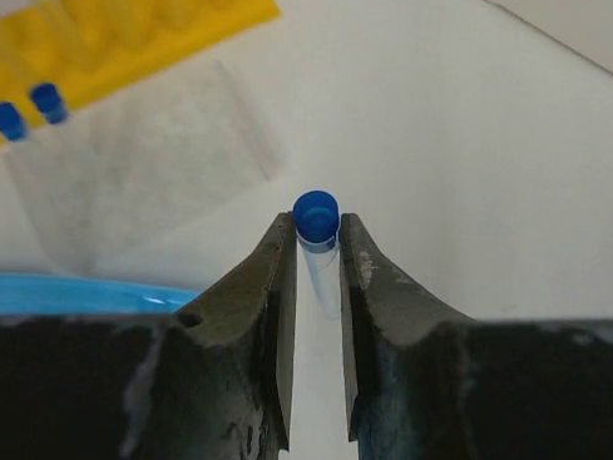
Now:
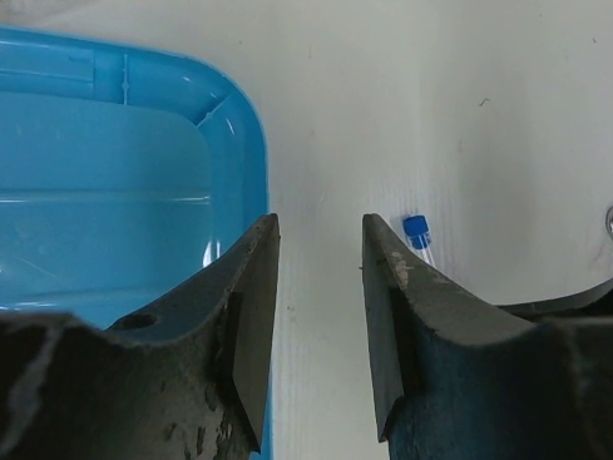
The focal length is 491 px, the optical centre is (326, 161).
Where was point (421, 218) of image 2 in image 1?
hidden
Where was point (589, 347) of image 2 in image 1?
on the gripper
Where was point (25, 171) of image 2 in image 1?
hidden
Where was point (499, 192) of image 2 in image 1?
hidden
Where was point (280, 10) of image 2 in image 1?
hidden
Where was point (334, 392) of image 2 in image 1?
out of view
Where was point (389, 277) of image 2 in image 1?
on the gripper
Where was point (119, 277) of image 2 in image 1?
out of view
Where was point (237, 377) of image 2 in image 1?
on the gripper
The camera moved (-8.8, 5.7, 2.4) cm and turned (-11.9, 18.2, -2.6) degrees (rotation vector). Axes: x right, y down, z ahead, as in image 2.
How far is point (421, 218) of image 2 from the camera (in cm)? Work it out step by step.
In image 1: hidden, so can't triangulate
Depth ≈ 27.3 cm
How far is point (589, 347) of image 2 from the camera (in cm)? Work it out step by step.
In image 1: it moves with the camera, so can't triangulate
Depth ≈ 3.3 cm
